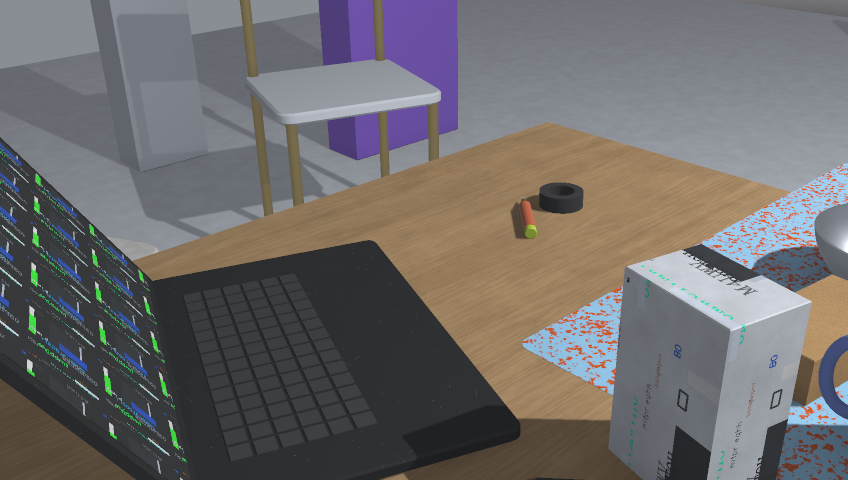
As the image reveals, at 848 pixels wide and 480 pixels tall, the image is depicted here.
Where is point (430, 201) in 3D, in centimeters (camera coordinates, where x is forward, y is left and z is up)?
(105.8, -0.8, 4.8)

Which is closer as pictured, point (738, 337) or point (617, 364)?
point (738, 337)

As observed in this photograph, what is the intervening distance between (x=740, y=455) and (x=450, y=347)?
26.7cm

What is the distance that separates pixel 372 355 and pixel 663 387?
0.871ft

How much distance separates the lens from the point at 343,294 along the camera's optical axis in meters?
0.827

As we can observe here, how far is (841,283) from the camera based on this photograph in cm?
76.1

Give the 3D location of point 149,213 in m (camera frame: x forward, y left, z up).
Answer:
(2.680, 0.865, 0.084)

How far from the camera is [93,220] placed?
2.641m

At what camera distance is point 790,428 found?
64.9 cm

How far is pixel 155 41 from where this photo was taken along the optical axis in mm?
2885

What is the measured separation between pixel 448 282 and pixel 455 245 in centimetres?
8.6

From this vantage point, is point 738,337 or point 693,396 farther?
point 693,396

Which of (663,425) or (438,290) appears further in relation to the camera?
(438,290)

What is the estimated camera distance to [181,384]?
698 mm

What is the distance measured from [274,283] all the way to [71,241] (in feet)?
0.658

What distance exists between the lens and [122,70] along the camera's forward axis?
2.841m

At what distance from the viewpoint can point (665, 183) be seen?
1.094 meters
